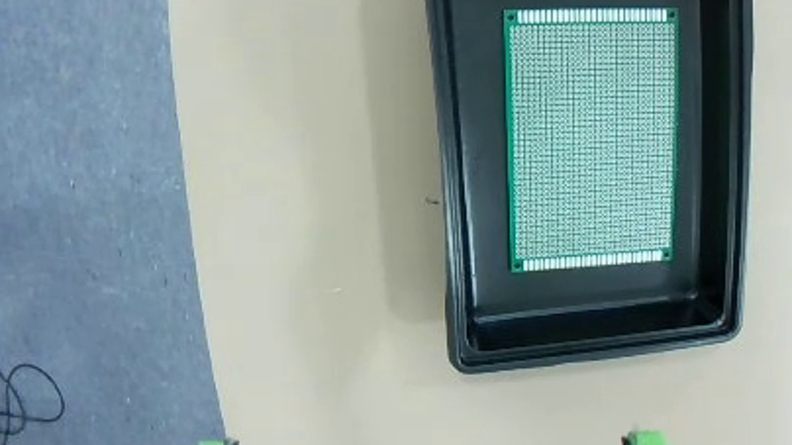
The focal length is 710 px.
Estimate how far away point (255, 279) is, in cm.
32.8
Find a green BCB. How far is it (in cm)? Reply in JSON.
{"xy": [593, 140], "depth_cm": 31.2}
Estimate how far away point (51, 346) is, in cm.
130.0
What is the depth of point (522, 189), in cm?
31.7
